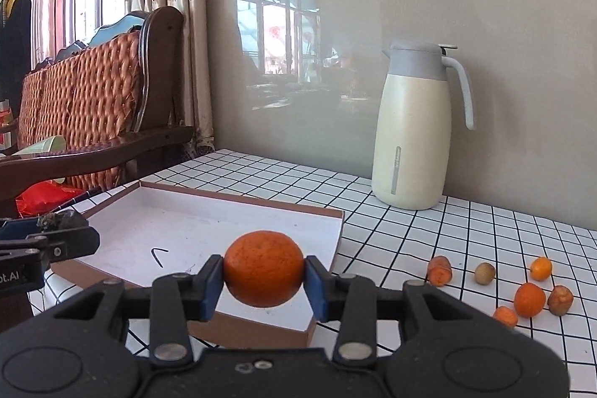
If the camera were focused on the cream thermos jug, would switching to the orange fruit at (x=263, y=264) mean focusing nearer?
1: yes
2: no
1

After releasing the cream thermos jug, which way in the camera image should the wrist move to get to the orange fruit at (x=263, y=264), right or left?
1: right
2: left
2

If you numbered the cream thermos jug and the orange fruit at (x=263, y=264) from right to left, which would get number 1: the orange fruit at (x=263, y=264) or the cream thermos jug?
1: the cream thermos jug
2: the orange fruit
1

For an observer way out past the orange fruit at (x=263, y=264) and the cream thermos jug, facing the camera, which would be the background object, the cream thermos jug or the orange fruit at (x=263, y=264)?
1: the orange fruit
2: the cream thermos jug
1

